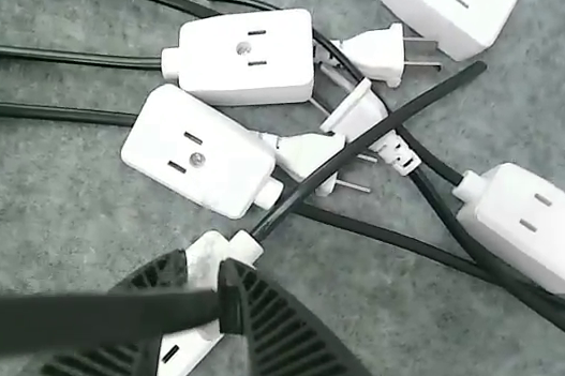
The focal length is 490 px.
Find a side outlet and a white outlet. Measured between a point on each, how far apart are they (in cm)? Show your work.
Side outlet: at (517, 214), depth ≈ 17.0 cm
White outlet: at (184, 352), depth ≈ 16.2 cm
Difference in the image plane ≈ 12.4 cm
Depth difference = 17.0 − 16.2 = 0.8 cm
Straight-line distance = √(difference in the image plane² + depth difference²) = √(12.4² + 0.8²) = 12.4 cm
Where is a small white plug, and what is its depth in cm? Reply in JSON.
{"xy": [231, 247], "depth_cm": 16.1}
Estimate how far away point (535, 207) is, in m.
0.17
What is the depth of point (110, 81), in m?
0.19
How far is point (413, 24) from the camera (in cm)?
19.3
